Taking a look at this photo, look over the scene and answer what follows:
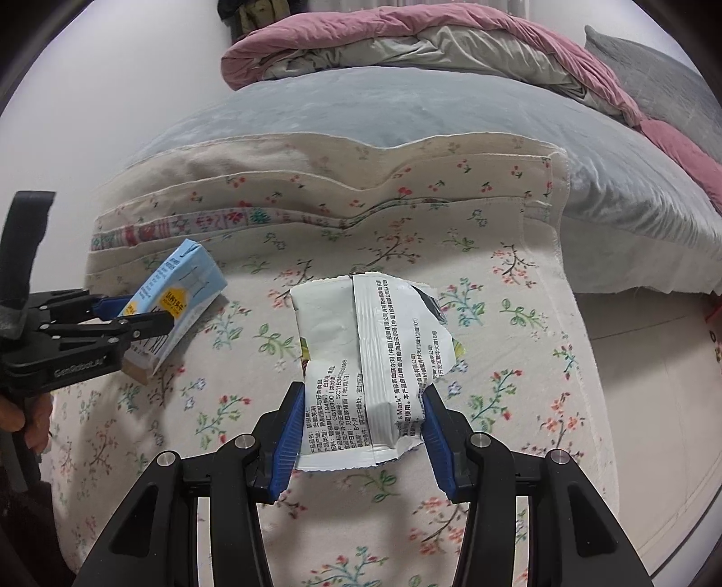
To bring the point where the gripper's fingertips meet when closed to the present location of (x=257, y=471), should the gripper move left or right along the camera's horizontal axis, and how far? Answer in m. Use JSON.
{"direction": "left", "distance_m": 0.028}

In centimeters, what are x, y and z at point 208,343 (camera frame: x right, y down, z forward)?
(-10.7, 1.9, 17.1)

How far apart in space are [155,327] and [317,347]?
0.105m

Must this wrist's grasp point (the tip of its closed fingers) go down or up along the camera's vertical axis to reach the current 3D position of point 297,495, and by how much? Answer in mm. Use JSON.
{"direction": "down", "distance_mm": 57}

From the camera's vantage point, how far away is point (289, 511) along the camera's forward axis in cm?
11.6

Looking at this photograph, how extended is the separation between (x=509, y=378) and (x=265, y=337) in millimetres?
153

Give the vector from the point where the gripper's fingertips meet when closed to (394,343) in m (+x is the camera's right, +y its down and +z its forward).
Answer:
(0.011, -0.026, -0.026)

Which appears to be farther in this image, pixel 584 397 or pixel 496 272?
pixel 496 272

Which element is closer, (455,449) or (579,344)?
(455,449)

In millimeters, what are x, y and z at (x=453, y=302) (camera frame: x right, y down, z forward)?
(59, -9, 175)

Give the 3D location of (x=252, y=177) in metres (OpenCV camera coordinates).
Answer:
(-0.075, -0.094, 0.161)

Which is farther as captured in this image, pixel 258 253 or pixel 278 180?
pixel 258 253

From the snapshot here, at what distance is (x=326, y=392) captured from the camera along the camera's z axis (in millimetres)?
98

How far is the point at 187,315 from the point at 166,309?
0.062ft

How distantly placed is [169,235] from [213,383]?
120 mm

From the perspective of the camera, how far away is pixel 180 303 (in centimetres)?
15.8

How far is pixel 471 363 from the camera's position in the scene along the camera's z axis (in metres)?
0.153

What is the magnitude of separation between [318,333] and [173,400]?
12.9 centimetres

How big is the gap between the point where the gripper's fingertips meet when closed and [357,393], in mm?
37

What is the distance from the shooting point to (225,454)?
6.2 cm

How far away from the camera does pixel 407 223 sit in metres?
0.204

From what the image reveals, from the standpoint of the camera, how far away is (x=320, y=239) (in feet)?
0.672

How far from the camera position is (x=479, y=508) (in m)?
0.046

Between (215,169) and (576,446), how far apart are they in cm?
29.4

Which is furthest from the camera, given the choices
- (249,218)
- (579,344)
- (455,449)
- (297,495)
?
(249,218)

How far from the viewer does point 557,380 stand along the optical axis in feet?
0.461

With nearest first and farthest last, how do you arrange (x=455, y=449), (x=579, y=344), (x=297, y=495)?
(x=455, y=449) → (x=297, y=495) → (x=579, y=344)
